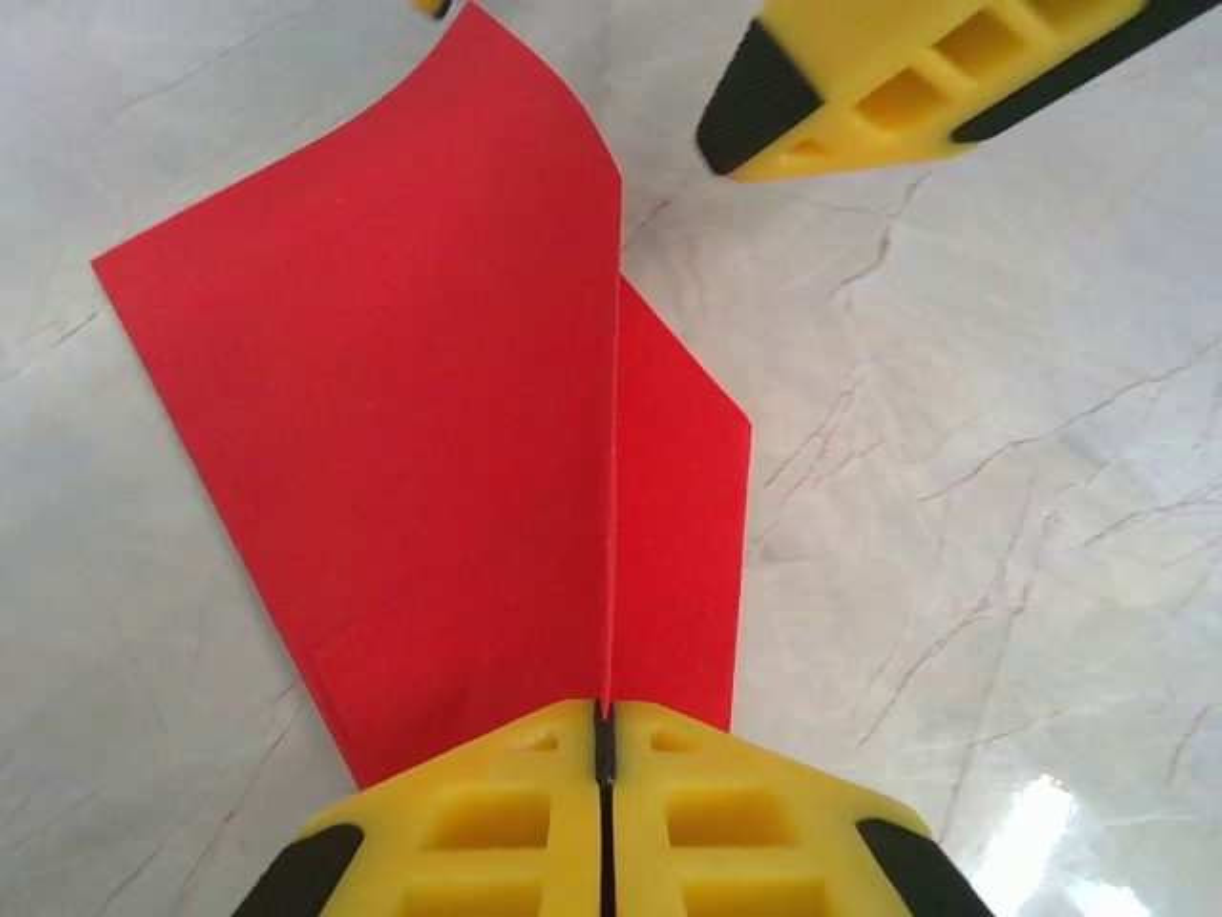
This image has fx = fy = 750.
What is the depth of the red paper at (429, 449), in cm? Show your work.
Real size ~ 9.2 cm
Edge pixels: (236, 548), (663, 331)
Apparent size = sqrt((663 - 236)**2 + (548 - 331)**2) = 479 px
Distance = focal length * real size / apparent size = 750 * 9.2 / 479 = 14.4 cm
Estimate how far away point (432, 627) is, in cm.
12.4
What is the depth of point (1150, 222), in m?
0.20
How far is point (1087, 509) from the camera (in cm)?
15.2
